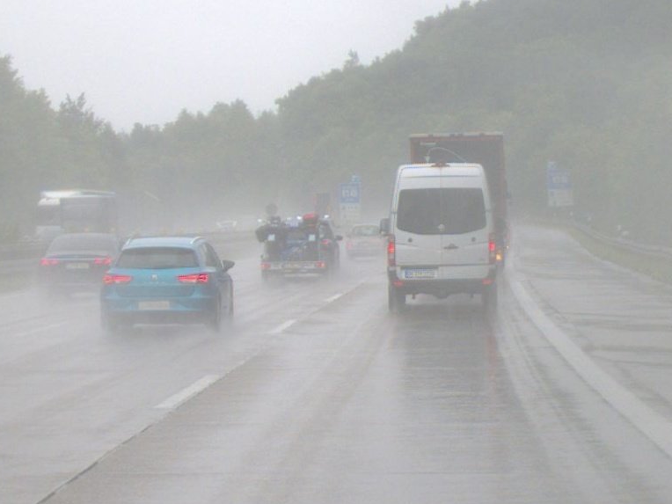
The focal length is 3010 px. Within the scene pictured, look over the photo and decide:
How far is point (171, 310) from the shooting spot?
140 feet

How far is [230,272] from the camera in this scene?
4281 centimetres

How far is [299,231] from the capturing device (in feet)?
262

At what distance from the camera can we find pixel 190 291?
4248 cm

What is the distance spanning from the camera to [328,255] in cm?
7972

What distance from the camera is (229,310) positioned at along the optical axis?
42.8m

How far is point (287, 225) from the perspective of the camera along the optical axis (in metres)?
79.9
